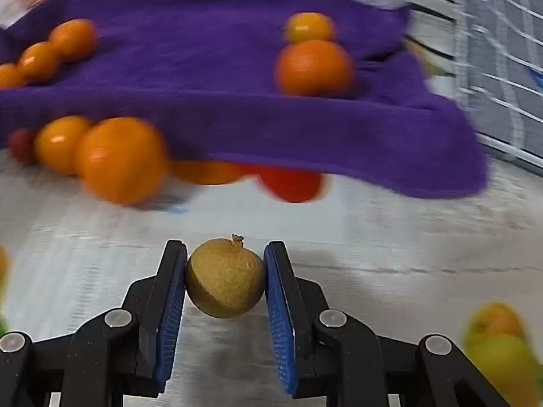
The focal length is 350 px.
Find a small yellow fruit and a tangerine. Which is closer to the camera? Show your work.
Small yellow fruit: at (226, 277), depth ≈ 10.4 cm
Tangerine: at (121, 158), depth ≈ 14.9 cm
Depths: 10.4 < 14.9
Closer: small yellow fruit
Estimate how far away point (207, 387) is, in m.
0.108
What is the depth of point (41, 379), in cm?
6.1
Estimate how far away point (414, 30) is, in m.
0.290
